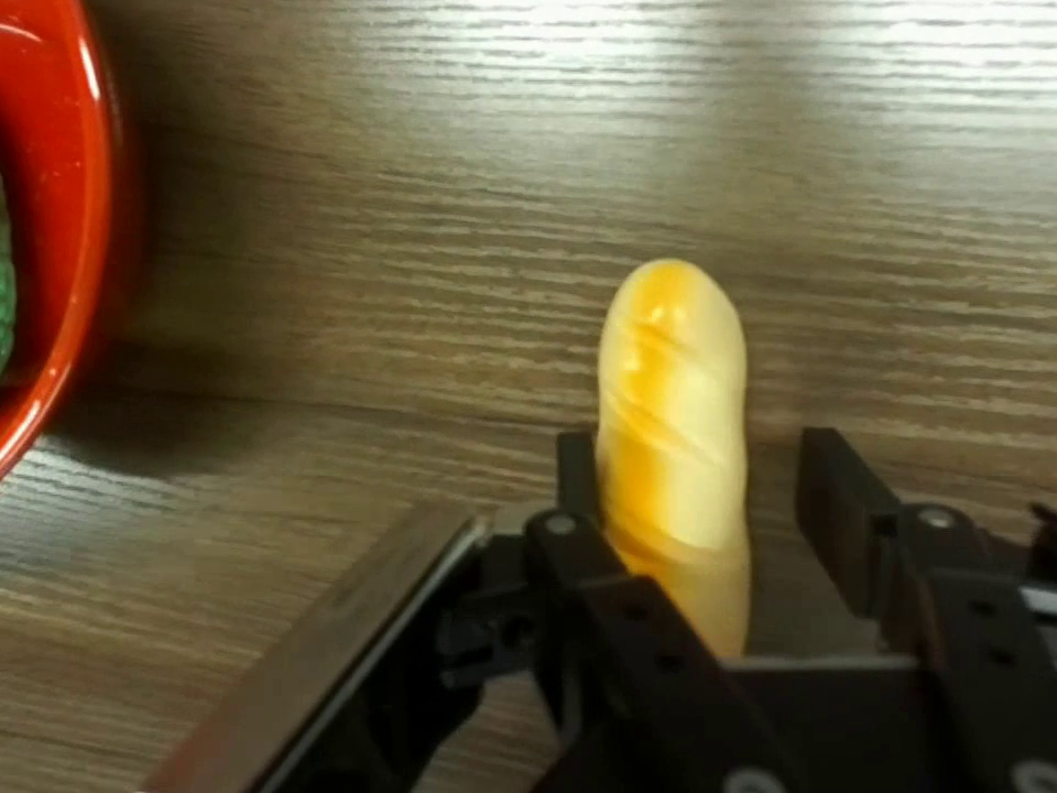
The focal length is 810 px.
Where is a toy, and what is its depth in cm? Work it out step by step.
Location: (673, 409)
Edges: (595, 461), (747, 458)
Span in the image = sqrt((747 - 595)^2 + (461 - 458)^2) = 152 px
Real span: about 3.0 cm
Distance from the camera = focal length * real span / span in the image = 810 * 3.0 / 152 = 16.0 cm
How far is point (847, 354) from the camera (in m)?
0.18
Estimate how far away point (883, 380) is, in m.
0.18
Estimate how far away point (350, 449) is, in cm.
20.2
